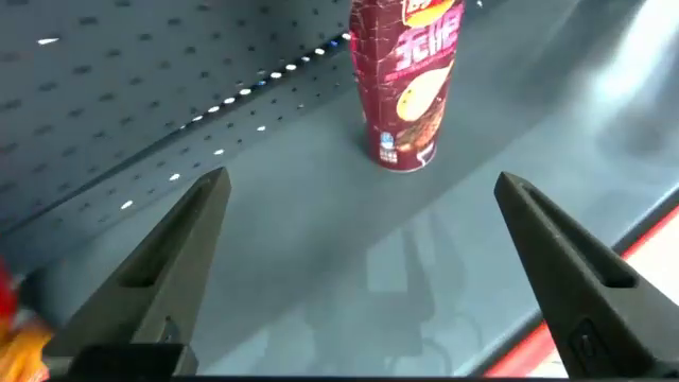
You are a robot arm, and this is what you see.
In the actual world, the surface at <137, 64> is how far from the maroon can at <410, 85>, in centimetres?
19.4
the depth at the maroon can at <410, 85>, in centimetres?
23.4
how far away is the surface at <607, 45> from the camera in this shot
Answer in centimetres.
39.0
The surface at <440, 40> is it farther from camera than the surface at <233, 214>?
no
How far is the surface at <272, 76> beyond the surface at <137, 64> as seen from the camera, in centimetres?
7.7
What depth would a depth sensor at the camera report for the surface at <625, 188>, in centimetres?
29.1
What's the distance from my viewpoint to the surface at <359, 261>, in centimetres?
29.1
